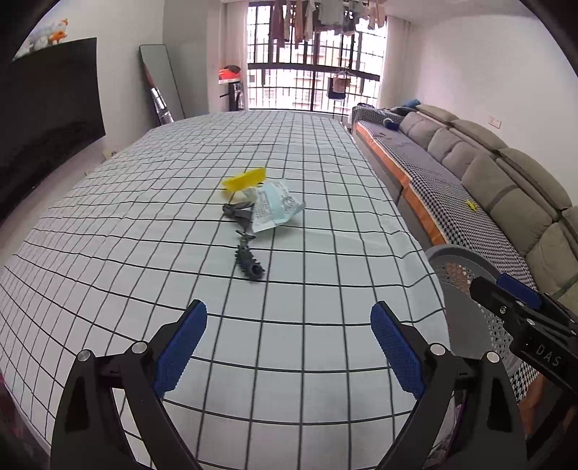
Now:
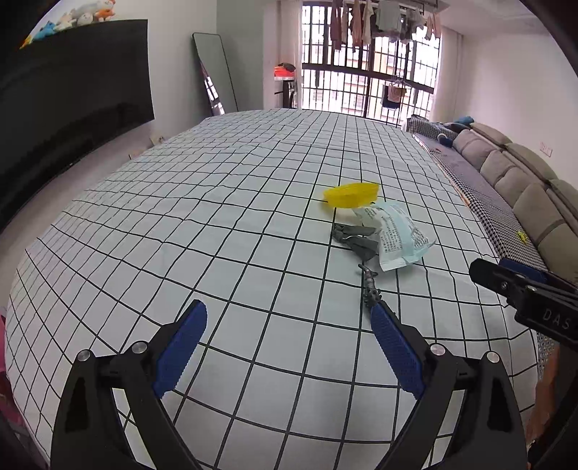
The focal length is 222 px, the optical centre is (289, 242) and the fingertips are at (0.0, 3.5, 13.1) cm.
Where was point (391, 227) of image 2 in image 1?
[263, 199]
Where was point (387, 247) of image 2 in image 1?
[259, 214]
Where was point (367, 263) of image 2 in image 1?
[247, 229]
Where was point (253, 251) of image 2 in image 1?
[165, 233]
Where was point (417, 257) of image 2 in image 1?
[287, 219]
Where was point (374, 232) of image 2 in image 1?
[249, 204]
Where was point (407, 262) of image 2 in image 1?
[276, 223]
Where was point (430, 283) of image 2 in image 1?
[307, 240]
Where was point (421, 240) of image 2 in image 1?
[292, 205]
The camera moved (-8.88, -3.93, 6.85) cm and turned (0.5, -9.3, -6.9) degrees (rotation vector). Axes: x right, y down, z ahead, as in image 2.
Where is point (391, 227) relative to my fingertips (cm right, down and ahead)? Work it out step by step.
In image 1: (263, 199)
Lens distortion: too large to triangulate
Depth by eye ≈ 21.9 cm
Right of the camera ≈ 10.8 cm
Down from the camera ≈ -1.5 cm
Offset = (right, down, depth) − fingertips = (10.8, -1.5, 21.9) − (0.0, 3.5, 13.1) = (10.8, -5.0, 8.8) cm
Between the fingers? no
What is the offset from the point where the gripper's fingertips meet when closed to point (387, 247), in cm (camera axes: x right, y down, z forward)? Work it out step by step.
In image 1: (259, 214)
Lens distortion: too large to triangulate
Depth by eye ≈ 21.1 cm
Right of the camera ≈ 10.0 cm
Down from the camera ≈ 0.5 cm
Offset = (right, down, depth) − fingertips = (10.0, 0.5, 21.1) − (0.0, 3.5, 13.1) = (10.0, -3.0, 8.0) cm
Between the fingers? no
